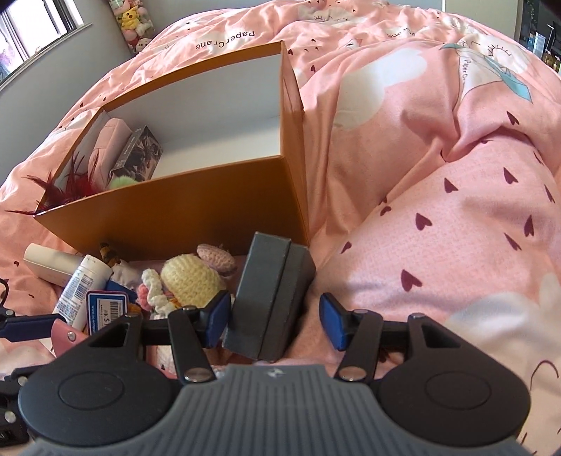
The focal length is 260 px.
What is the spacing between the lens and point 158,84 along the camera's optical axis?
0.29 metres

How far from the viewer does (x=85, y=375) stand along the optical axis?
0.04 m

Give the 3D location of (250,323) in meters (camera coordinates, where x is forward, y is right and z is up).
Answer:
(0.133, -0.014, -0.045)

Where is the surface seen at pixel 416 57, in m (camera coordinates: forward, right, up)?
(0.189, 0.140, 0.180)

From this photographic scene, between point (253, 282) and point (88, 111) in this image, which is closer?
point (253, 282)

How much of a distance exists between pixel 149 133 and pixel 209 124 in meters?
0.10

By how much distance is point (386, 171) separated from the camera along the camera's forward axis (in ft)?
0.66

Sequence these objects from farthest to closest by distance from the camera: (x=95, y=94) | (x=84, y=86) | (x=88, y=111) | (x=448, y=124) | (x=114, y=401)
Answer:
(x=84, y=86), (x=95, y=94), (x=88, y=111), (x=448, y=124), (x=114, y=401)

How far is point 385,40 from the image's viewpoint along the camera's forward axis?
46.5cm

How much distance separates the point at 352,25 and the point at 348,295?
0.82m

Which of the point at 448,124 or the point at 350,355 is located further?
the point at 448,124

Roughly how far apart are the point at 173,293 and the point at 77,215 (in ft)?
0.45

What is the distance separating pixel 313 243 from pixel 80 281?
0.768ft

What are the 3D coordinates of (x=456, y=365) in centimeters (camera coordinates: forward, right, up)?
(5.1, 4.8, -3.4)

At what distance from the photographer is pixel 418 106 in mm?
178

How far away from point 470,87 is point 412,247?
171 millimetres

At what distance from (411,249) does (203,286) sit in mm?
133

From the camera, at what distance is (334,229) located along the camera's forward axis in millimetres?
235

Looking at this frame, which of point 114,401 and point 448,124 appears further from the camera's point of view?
point 448,124

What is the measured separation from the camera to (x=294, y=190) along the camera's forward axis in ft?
0.56

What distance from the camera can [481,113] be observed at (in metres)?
0.15

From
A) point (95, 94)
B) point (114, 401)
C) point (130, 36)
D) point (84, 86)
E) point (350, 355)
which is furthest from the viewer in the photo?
point (130, 36)

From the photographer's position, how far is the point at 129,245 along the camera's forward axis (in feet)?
0.79
